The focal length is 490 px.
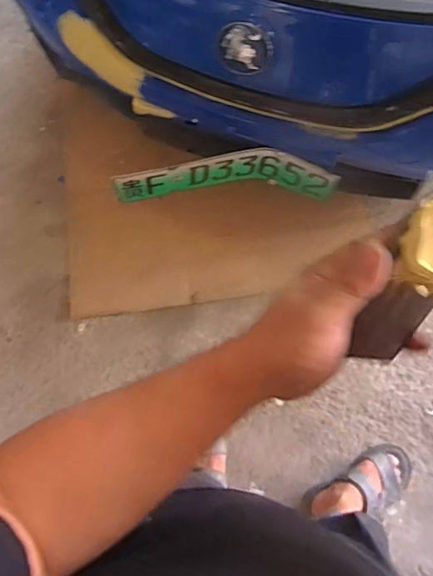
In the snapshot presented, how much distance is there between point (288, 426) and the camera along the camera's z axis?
4.460ft

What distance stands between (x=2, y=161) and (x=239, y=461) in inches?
45.04

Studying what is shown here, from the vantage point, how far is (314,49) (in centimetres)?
111.9

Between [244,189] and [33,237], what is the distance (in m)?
0.65

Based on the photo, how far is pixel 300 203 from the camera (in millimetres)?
1338

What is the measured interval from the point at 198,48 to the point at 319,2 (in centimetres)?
59.3

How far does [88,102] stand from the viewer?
4.554 feet

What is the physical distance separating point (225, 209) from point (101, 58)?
0.58 meters

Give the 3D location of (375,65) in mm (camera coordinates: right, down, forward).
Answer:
(394, -555, 1138)

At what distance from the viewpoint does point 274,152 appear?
3.252ft

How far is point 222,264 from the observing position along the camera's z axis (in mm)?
1393

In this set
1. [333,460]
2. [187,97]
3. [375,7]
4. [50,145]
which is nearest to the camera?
[375,7]

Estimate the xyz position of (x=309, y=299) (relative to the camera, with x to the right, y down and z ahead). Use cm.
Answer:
(5.6, 0.2, 32.0)

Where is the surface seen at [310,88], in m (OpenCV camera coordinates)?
(0.243, -0.515, 1.182)

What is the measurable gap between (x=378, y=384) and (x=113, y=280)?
0.74 metres

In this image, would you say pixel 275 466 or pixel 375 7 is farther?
pixel 275 466

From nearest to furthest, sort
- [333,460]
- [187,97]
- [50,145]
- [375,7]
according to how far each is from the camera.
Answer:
1. [375,7]
2. [187,97]
3. [333,460]
4. [50,145]

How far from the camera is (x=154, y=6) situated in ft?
3.74

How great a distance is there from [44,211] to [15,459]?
48.73 inches

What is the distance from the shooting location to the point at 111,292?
1403 mm

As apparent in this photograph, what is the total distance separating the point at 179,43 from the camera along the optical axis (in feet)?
3.99

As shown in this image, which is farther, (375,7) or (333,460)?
(333,460)
